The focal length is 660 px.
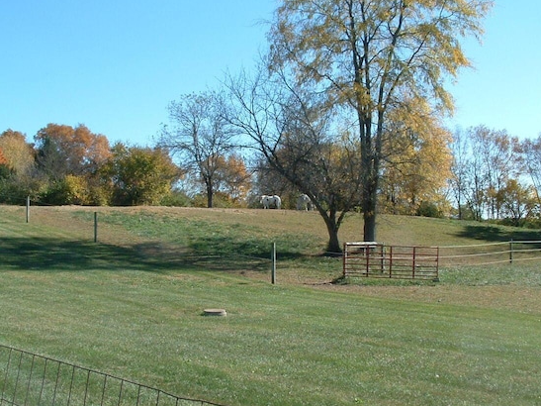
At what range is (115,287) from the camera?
19134 millimetres

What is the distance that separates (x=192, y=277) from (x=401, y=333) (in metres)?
13.0

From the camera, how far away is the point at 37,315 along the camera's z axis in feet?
43.4

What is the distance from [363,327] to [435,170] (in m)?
22.0

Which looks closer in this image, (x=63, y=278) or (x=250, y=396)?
(x=250, y=396)

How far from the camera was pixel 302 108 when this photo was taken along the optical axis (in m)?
32.7

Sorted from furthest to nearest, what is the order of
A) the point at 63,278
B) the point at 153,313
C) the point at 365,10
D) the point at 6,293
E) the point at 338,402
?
the point at 365,10 > the point at 63,278 > the point at 6,293 > the point at 153,313 > the point at 338,402

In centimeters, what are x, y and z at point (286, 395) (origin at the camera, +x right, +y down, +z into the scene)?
(18, 220, 757)

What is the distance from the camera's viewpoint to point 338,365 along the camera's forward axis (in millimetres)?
9125

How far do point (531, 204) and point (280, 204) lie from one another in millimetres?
31070

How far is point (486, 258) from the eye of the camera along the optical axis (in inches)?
1593

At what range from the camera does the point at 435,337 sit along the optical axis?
11.9 m

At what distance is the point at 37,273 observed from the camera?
72.1 ft

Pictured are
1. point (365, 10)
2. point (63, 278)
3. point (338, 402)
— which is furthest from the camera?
point (365, 10)

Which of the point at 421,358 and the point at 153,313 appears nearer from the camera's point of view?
the point at 421,358

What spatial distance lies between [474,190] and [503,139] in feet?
23.2

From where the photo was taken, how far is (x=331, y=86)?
3328 centimetres

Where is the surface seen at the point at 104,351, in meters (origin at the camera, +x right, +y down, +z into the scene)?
(-2.42, 2.15, 9.66)

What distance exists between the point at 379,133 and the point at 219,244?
10.9 meters

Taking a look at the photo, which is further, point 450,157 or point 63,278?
point 450,157

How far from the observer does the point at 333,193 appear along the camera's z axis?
3286cm

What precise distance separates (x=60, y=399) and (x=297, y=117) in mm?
26515

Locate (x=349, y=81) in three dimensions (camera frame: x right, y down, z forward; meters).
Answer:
(3.95, -6.05, 33.26)
